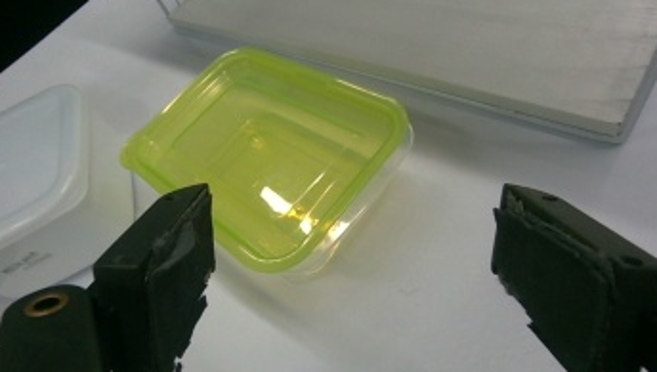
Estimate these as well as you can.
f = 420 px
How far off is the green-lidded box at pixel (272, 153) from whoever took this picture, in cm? 28 centimetres.
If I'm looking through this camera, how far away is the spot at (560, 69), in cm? 24 centimetres.
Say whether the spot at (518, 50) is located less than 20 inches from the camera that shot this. Yes.
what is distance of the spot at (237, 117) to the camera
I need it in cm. 28 centimetres.
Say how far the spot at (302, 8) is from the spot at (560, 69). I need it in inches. 8 inches.
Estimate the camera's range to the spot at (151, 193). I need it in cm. 30 centimetres.
